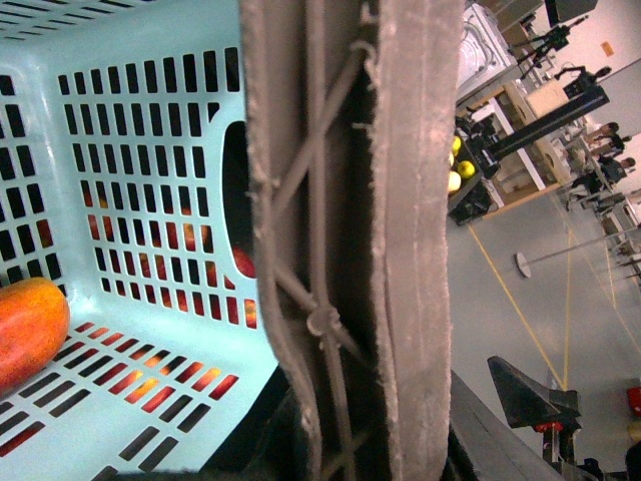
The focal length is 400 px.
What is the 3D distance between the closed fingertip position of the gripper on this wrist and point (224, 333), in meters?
0.221

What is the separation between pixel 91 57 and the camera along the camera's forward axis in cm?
26.6

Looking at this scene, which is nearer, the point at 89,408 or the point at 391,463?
the point at 391,463

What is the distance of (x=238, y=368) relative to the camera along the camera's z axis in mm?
282

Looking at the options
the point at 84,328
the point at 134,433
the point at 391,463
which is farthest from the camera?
the point at 84,328

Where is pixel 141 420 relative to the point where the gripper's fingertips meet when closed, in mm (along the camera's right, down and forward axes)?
(-119, 87, 144)

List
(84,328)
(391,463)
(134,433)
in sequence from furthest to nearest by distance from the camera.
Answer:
1. (84,328)
2. (134,433)
3. (391,463)

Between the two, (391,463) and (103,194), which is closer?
(391,463)

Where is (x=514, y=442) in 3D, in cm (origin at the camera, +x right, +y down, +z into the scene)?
(3.1, 3.1, 6.3)

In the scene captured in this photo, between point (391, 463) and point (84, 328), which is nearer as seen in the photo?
point (391, 463)

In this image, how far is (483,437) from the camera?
0.066m

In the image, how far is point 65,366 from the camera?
0.283m

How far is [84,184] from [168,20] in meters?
0.145

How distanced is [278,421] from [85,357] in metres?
0.278

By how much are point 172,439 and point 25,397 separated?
0.110 meters

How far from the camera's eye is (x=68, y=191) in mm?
308

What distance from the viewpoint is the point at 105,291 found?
0.335m

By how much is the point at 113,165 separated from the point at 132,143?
1.06 inches

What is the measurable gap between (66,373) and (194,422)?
0.108 meters

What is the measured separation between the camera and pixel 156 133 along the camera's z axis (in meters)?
0.269

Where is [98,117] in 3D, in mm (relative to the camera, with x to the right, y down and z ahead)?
(-157, -91, 282)

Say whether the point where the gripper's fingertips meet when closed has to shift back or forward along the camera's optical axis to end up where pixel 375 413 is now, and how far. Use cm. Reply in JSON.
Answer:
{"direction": "back", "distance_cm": 3.3}

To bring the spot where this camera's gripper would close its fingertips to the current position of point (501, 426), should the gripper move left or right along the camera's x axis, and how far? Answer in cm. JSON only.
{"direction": "right", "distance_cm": 2.2}

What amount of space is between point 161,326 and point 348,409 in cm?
28.4

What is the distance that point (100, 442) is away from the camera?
233mm

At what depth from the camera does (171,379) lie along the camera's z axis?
27.5cm

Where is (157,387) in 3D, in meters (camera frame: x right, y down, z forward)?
(-0.109, 0.095, 0.268)
